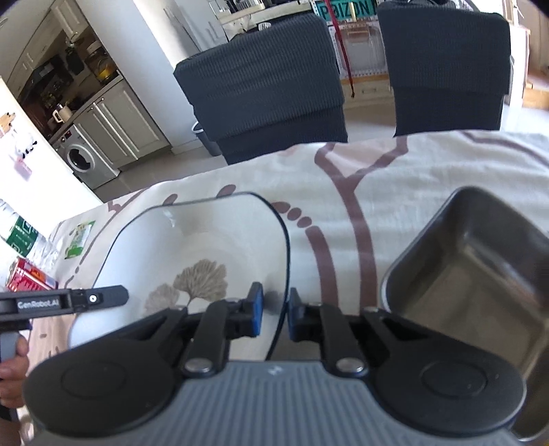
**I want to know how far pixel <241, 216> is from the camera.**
7.0 inches

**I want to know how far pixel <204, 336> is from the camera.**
2.7 inches

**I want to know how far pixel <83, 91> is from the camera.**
75.4 inches

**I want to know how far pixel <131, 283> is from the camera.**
7.7 inches

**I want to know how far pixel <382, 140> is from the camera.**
9.5 inches

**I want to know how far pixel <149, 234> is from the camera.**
8.1 inches

